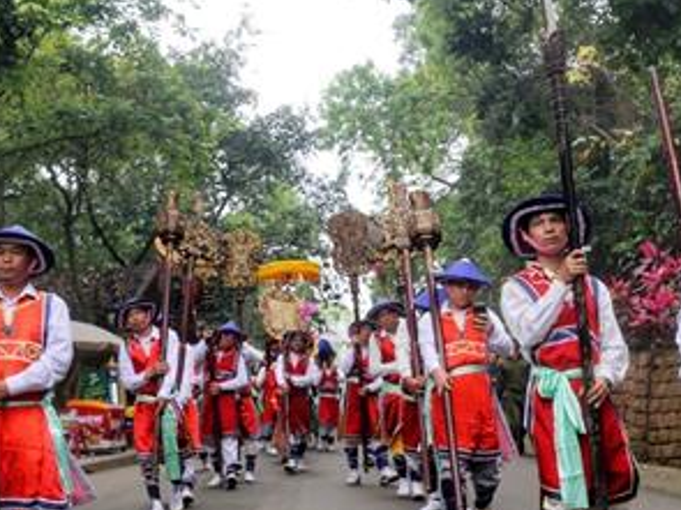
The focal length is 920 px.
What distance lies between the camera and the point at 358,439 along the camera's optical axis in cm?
1205

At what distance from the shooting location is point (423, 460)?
8.45m

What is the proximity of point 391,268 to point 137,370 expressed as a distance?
137 inches

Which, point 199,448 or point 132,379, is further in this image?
point 199,448

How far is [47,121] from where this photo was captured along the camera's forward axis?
18719 millimetres

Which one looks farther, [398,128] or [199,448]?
[398,128]

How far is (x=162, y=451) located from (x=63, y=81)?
1305 cm

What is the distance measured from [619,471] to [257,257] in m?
12.2

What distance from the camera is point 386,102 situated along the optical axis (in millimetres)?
32181

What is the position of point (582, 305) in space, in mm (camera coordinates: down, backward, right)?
(241, -4314, 1101)

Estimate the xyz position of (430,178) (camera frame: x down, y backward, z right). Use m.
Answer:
(-2.39, -30.59, 2.86)

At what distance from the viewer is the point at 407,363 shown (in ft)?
30.8

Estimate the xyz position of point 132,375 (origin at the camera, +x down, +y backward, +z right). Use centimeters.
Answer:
(115, -866, -199)

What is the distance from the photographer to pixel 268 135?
103ft

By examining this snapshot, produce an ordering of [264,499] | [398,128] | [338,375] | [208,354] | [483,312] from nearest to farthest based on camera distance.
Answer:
[483,312] → [264,499] → [208,354] → [338,375] → [398,128]

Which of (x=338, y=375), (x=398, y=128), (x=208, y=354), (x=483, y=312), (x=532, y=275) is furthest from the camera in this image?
(x=398, y=128)

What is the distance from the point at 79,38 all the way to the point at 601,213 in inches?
421

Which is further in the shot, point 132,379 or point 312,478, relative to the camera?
point 312,478

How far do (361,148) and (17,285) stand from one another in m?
28.9

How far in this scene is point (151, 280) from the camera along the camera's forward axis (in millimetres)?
23724

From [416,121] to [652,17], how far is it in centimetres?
1704

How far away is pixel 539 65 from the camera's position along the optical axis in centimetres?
1591

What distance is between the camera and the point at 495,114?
16374 mm
